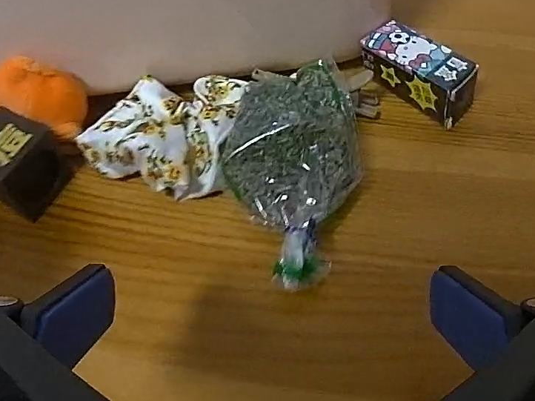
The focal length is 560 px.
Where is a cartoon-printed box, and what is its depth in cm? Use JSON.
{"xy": [421, 70], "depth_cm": 23.1}
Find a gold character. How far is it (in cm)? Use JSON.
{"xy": [9, 142], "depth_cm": 22.3}
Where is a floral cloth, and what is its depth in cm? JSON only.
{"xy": [165, 144], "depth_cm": 21.9}
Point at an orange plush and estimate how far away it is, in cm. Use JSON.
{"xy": [35, 88], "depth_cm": 23.7}
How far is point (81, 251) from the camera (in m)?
0.220
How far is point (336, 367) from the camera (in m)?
0.177
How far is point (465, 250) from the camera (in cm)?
19.9
